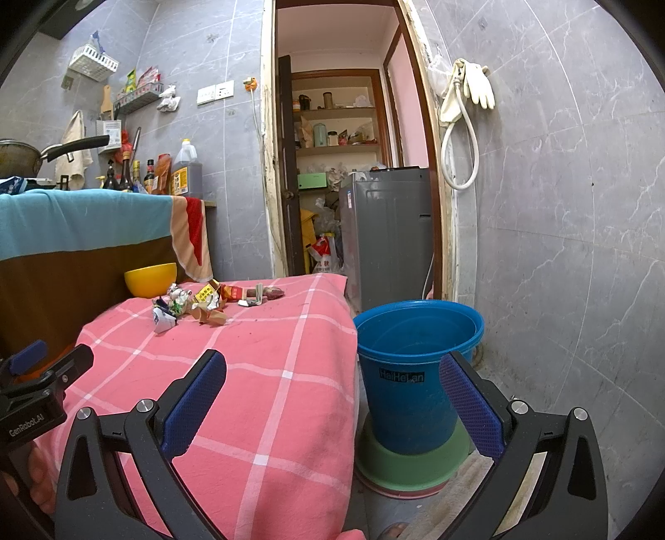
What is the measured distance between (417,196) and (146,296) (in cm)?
131.7

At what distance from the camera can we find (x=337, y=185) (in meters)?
1.993

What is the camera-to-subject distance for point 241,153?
876 mm

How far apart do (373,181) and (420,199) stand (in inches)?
11.29

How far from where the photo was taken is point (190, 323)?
1.088 ft

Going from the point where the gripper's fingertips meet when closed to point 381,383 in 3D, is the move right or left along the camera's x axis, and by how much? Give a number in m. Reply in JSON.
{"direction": "right", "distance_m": 0.087}

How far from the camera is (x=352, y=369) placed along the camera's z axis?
284mm

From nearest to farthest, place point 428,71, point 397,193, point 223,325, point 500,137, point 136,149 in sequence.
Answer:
point 223,325
point 500,137
point 428,71
point 136,149
point 397,193

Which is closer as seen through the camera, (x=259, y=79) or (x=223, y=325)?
(x=223, y=325)

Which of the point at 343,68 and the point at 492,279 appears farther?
the point at 343,68

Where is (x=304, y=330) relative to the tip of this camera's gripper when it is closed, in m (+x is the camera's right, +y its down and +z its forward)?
(-0.031, 0.027, 0.167)

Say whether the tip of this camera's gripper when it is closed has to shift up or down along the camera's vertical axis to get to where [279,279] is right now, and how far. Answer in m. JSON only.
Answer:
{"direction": "up", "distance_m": 0.030}

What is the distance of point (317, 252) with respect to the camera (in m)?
1.881

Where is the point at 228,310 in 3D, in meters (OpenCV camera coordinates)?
(-0.168, 0.056, 0.399)

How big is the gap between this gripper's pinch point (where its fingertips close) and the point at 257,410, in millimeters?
113

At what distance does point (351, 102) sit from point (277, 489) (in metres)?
2.616

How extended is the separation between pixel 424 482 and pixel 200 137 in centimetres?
136.7

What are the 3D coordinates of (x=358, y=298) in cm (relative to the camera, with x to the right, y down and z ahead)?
(16.5, 13.0, 150.3)

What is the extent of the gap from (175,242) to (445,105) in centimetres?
104.1

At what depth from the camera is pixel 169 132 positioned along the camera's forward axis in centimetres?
82.7

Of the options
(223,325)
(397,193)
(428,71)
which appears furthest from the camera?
(397,193)

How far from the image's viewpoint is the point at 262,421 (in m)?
0.177

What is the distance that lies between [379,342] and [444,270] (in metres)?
0.620

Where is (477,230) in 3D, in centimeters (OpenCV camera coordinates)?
(62.5, -19.8, 94.4)

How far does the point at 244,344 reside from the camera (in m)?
0.274

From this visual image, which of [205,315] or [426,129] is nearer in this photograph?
[205,315]

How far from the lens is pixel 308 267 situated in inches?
76.14
